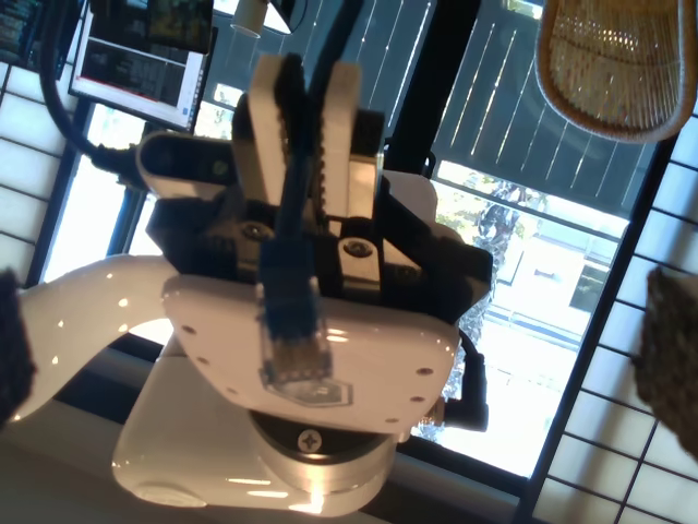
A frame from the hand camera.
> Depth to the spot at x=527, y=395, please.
247.8 centimeters.
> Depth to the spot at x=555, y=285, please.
251.5 centimeters.
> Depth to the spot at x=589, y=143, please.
255.8 centimeters.
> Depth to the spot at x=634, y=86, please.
196.3 centimeters.
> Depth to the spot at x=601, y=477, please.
215.7 centimeters.
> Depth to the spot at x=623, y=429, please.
213.5 centimeters.
